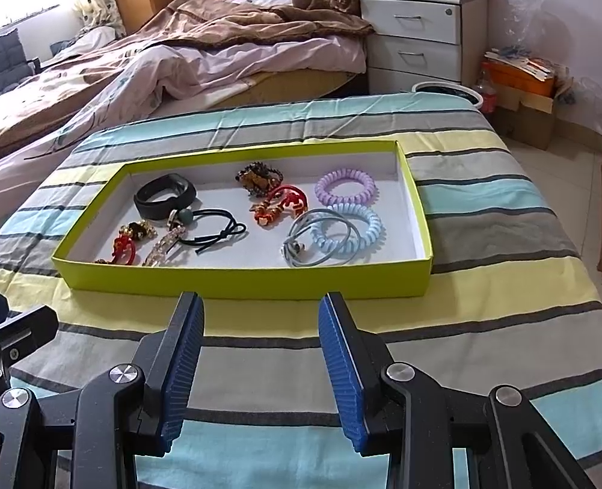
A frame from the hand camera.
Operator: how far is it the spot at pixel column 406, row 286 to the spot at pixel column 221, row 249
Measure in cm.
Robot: Approximately 14.3 centimetres
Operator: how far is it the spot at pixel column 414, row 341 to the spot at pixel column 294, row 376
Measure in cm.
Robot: Approximately 7.2 centimetres
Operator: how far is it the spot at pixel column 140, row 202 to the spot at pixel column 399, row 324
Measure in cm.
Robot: Approximately 24.8 centimetres
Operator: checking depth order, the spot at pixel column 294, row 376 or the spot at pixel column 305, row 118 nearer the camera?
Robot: The spot at pixel column 294, row 376
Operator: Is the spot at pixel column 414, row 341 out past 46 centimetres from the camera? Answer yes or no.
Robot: No
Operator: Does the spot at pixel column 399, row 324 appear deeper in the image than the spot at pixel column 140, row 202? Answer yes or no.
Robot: No
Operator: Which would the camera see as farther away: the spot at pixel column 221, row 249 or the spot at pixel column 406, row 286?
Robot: The spot at pixel column 221, row 249
